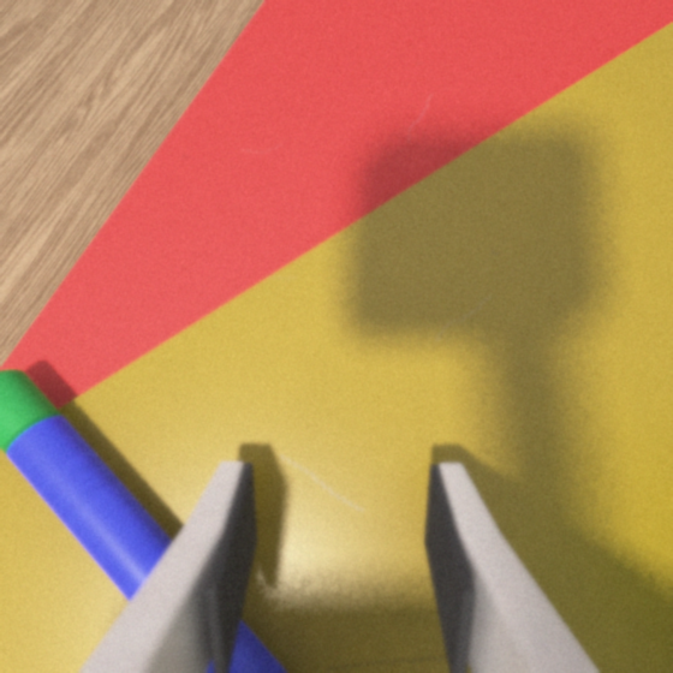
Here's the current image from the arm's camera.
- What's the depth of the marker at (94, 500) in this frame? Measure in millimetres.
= 91
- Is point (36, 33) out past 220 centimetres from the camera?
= no
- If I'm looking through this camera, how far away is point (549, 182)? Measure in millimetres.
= 115
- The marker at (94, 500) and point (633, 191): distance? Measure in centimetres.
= 12.4
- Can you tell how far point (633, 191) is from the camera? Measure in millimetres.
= 114
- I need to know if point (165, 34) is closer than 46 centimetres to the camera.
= no
